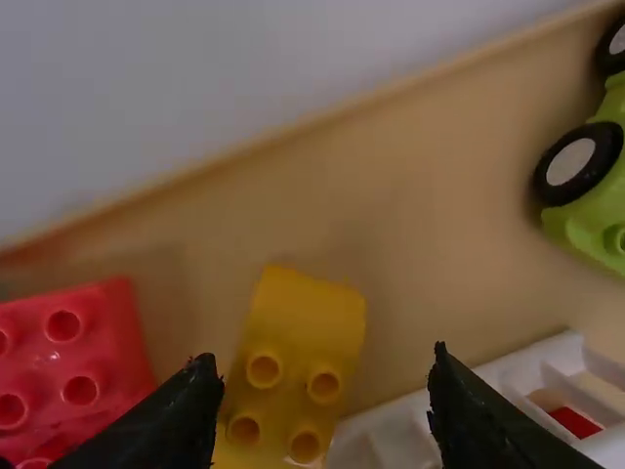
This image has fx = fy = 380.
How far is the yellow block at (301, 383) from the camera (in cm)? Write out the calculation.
True size ~ 3.0 cm
Endpoints: (233, 362), (344, 397)
Size in pixels = sqrt((344 - 233)**2 + (397 - 362)**2) = 116 px
Depth = focal length * true size / size in pixels = 380 * 3.0 / 116 = 9.8 cm
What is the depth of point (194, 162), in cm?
11.6
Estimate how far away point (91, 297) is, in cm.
9.4
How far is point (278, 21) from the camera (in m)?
0.12
